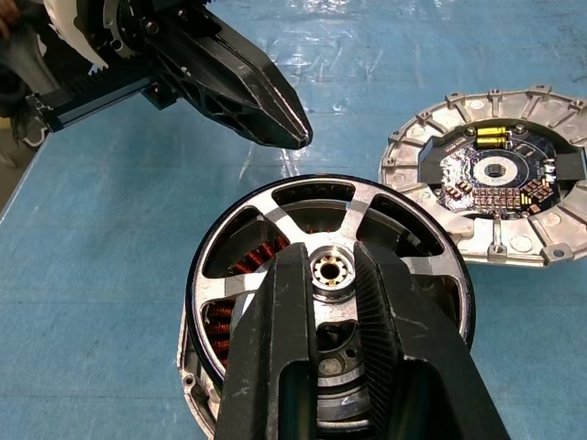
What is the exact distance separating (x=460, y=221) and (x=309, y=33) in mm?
221

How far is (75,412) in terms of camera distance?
5.43 inches

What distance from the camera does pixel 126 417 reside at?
136 millimetres

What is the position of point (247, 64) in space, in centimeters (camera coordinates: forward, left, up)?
(12.4, 1.4, 5.4)

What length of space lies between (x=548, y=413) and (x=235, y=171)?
176mm

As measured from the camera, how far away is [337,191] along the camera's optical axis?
12.5 cm

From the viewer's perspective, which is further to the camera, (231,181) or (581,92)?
(581,92)

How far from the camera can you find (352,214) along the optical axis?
0.387 feet

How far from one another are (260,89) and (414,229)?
7.1 centimetres

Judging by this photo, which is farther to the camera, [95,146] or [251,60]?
[95,146]

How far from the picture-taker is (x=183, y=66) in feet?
0.427

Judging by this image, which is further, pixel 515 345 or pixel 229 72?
pixel 515 345

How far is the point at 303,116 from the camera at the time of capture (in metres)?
0.124

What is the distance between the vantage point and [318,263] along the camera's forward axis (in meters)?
0.108

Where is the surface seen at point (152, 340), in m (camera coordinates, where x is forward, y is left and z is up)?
(0.152, 0.057, -0.050)

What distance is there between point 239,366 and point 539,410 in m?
0.134

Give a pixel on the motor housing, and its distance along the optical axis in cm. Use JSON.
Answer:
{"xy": [206, 362], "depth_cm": 10.2}

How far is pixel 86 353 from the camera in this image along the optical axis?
150 millimetres
